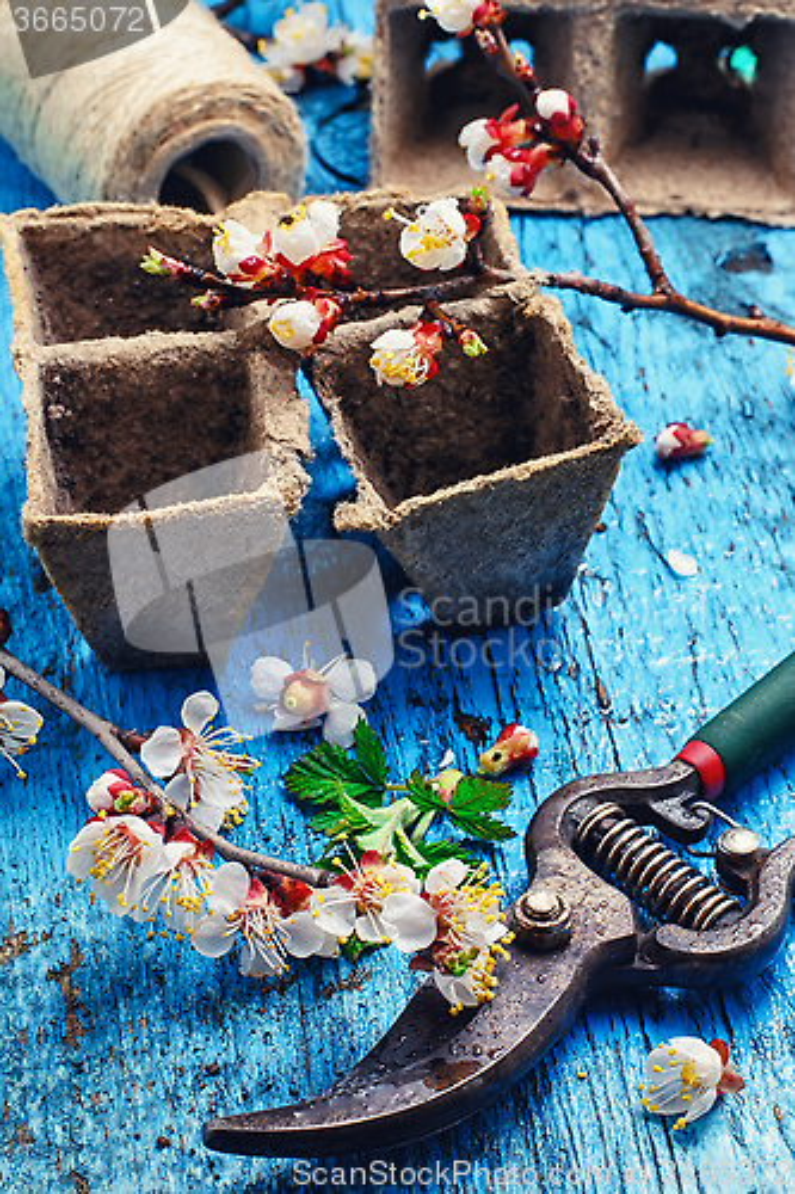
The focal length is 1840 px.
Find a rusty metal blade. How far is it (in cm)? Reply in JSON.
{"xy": [438, 1056], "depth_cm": 37.0}
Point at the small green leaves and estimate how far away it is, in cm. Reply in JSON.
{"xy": [402, 817], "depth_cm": 41.2}
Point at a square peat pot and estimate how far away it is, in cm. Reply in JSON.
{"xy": [481, 457], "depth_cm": 47.4}
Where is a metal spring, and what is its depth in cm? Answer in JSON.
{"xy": [650, 870], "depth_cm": 39.0}
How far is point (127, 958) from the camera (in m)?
0.405
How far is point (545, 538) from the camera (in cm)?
43.7
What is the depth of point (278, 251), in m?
0.424
